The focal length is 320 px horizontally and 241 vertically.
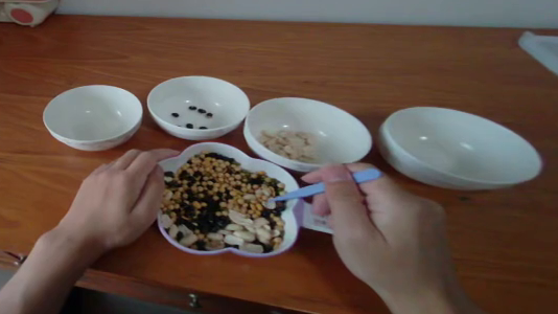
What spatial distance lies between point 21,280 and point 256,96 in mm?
396

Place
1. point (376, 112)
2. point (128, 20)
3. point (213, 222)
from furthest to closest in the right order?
point (128, 20) > point (376, 112) > point (213, 222)

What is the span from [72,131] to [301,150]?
0.273 m

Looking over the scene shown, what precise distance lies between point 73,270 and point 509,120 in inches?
21.59

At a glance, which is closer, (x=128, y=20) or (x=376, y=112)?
(x=376, y=112)

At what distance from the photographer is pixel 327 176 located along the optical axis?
1.014ft

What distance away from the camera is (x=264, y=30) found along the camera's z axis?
62.6 centimetres

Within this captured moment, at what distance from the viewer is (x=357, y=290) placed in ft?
1.159

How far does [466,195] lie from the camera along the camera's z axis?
1.514ft

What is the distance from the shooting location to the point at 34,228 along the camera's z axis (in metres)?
0.285

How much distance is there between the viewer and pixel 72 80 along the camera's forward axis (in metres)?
0.422

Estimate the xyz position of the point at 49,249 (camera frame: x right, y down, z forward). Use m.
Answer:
(-0.179, 0.109, 0.240)

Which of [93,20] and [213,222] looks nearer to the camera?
[213,222]

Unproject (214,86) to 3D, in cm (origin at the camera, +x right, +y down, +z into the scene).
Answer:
(-7.0, -11.3, 40.5)

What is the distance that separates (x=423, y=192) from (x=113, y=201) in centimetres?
32.3

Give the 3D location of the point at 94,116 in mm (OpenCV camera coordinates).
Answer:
(-212, -59, 354)

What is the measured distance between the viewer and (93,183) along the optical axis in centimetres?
28.6

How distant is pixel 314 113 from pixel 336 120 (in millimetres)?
24

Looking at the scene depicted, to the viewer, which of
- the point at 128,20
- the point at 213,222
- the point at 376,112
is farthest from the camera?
the point at 128,20

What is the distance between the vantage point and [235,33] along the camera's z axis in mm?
599

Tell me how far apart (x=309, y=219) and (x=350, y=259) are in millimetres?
55

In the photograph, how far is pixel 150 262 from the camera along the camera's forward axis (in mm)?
302
